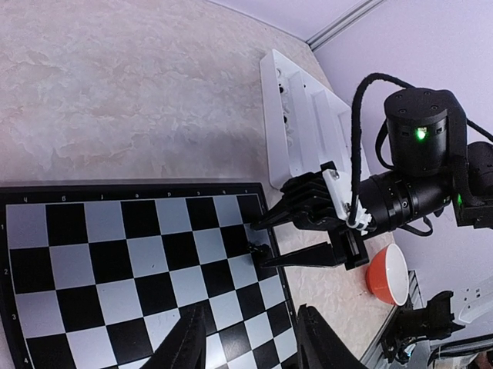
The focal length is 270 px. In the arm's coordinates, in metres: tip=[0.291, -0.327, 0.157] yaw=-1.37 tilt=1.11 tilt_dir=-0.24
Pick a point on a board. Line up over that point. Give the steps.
Board: at (105, 263)
Where the gripper would land: (140, 314)
Offset right in the image ≈ -0.032 m
Offset up in the image ≈ 0.035 m
Image right, in the arm's axes = (cos(yaw), sin(yaw)) = (cos(-1.37), sin(-1.37)) = (0.199, -0.980)
Image up, in the arm's axes = (-sin(yaw), cos(yaw)) = (0.980, 0.199)
Move = offset right · image right + offset up · image up = -0.032 · (0.199, -0.980) + 0.035 · (0.980, 0.199) = (0.028, 0.038) m
New position = tip + move = (0.291, -0.327) + (0.028, 0.038) = (0.319, -0.289) m
Length of the move = √(0.028² + 0.038²) = 0.047 m
Lined up to begin with (within 0.02 m)? 0.047 ≥ 0.02, so no
